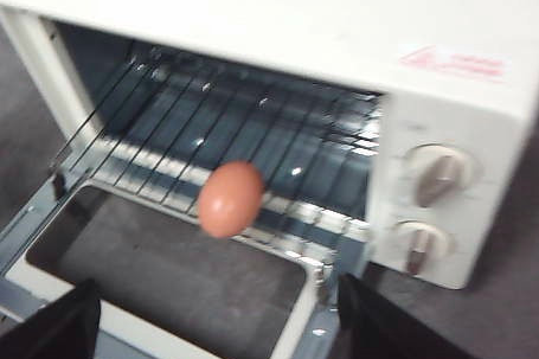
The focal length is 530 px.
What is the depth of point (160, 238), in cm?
48.2
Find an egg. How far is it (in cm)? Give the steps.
Pixel: (230, 196)
Opposite edges: (231, 162), (231, 236)
Size in the image = 236 - 162 = 74 px
True size ≈ 5.5 cm
Depth = focal length × true size / size in the image = 530 × 5.5 / 74 = 39.4 cm
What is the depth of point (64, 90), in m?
0.44
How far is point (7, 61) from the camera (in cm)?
69.8
